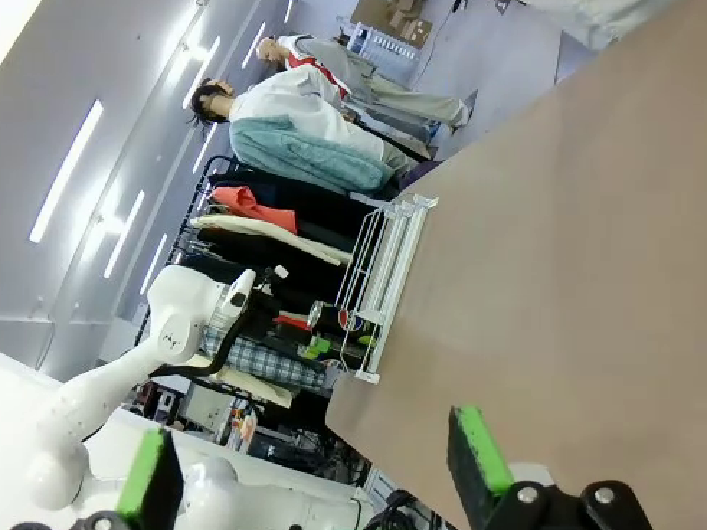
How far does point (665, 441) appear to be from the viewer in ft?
1.059

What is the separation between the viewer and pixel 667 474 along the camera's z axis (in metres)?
0.307

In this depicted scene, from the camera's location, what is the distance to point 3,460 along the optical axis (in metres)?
1.059

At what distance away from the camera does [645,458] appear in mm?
337

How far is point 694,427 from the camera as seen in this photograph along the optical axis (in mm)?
302
